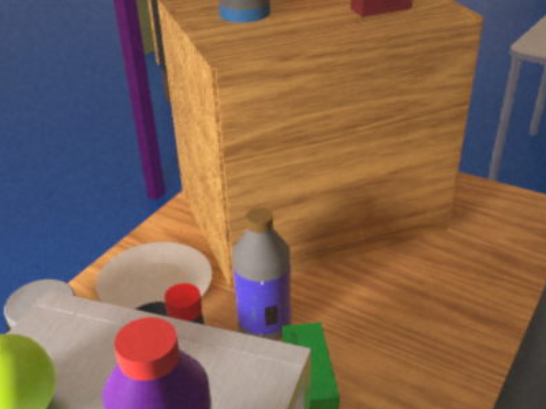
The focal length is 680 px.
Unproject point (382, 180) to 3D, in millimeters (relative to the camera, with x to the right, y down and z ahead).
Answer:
(144, -31, 901)

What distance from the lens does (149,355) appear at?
0.315m

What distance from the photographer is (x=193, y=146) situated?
3.036 feet

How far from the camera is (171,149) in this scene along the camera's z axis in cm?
252.7

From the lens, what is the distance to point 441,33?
2.658 ft

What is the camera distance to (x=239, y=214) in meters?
0.844

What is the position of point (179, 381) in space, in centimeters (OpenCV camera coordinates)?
(-4.6, 8.7, 32.8)

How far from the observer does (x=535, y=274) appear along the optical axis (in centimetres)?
91.6

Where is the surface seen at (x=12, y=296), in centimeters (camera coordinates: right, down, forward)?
(-28.4, 10.1, 73.5)

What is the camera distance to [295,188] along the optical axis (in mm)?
855

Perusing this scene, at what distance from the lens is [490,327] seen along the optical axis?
2.744ft

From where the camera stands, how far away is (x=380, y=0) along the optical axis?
83.5cm
